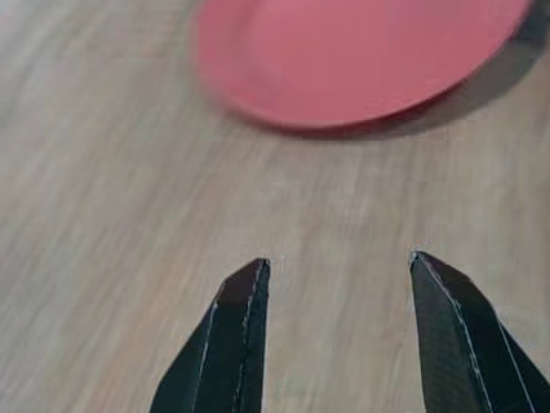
[request] What's the camera's distance to the surface at (189, 1)?
Options: 45.5 cm | 91.3 cm | 22.7 cm
[reply] 45.5 cm
[request] Depth-wise, the surface at (504, 30) or the surface at (177, 31): which comes first?
Options: the surface at (504, 30) | the surface at (177, 31)
[reply] the surface at (504, 30)
[request] distance camera the surface at (83, 260)
Options: 72.7 cm | 45.9 cm | 28.9 cm | 18.3 cm
[reply] 28.9 cm
[request] For this image, determine the depth of the surface at (91, 296).
Options: 58.2 cm | 267.5 cm | 124.8 cm | 27.2 cm
[reply] 27.2 cm
[request] Guess how far the surface at (451, 356) is from the lens.
Options: 14.4 cm | 25.5 cm | 8.2 cm
[reply] 8.2 cm
[request] What's the range from the camera to the surface at (328, 383)?
Options: 21.3 cm | 36.2 cm
[reply] 21.3 cm
